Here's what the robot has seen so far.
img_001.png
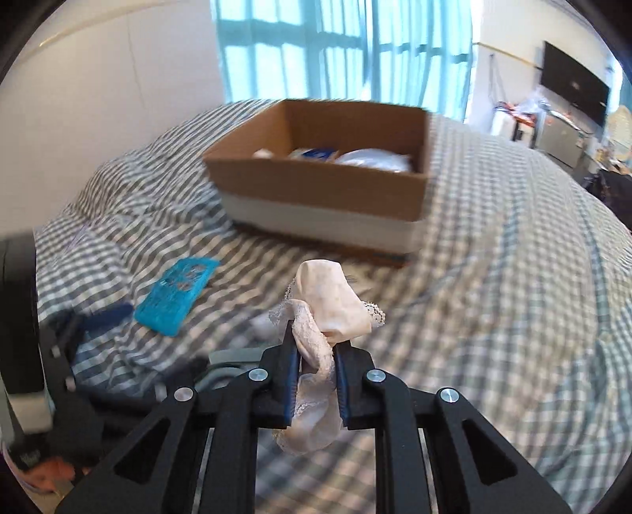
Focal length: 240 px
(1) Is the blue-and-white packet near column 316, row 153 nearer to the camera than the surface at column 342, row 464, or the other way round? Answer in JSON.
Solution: {"answer": "surface at column 342, row 464"}
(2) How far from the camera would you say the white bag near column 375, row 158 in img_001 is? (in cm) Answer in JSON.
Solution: {"answer_cm": 20.0}
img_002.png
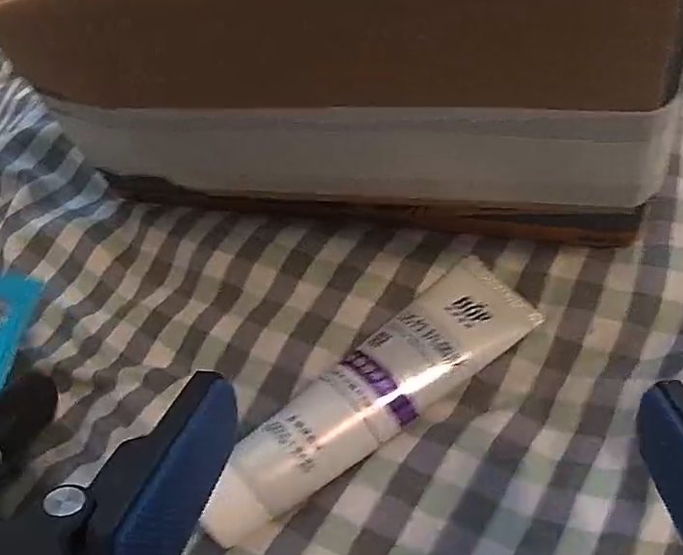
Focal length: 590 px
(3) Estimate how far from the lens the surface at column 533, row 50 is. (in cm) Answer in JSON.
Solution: {"answer_cm": 11.6}
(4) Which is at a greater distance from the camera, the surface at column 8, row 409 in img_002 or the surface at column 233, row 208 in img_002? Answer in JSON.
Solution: {"answer": "surface at column 233, row 208 in img_002"}
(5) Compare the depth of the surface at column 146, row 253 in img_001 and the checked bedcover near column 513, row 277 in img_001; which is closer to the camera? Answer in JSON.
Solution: {"answer": "checked bedcover near column 513, row 277 in img_001"}
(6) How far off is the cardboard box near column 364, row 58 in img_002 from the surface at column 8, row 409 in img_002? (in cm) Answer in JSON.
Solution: {"answer_cm": 13.9}
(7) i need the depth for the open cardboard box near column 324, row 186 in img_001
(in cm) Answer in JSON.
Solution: {"answer_cm": 18.6}
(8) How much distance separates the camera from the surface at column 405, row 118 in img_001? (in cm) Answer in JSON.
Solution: {"answer_cm": 26.1}
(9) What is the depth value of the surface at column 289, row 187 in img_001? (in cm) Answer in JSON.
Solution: {"answer_cm": 20.0}
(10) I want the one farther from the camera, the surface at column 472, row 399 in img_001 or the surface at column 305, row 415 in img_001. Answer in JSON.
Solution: {"answer": "surface at column 472, row 399 in img_001"}
